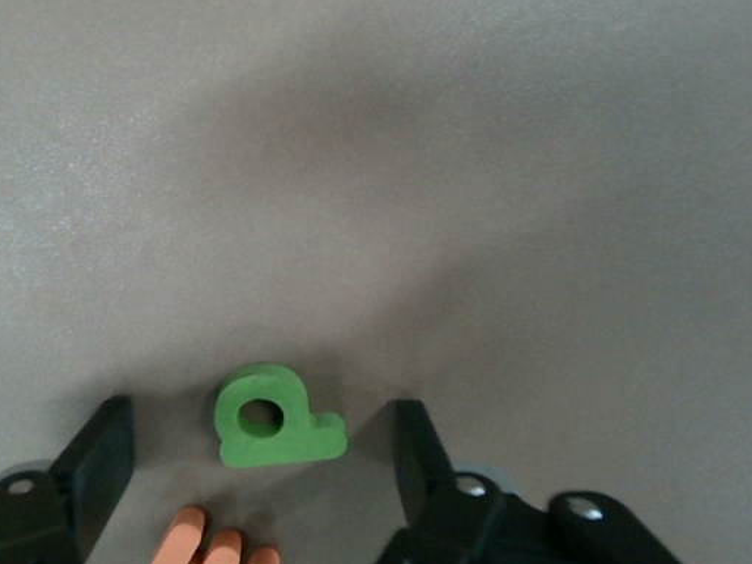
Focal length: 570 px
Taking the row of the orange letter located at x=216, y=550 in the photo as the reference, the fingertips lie above it.
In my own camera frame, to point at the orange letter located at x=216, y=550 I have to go down.
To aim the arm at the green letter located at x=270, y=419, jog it 3 millimeters to the right and 13 millimeters up.
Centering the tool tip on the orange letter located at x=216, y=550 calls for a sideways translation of 11 millimeters to the left.
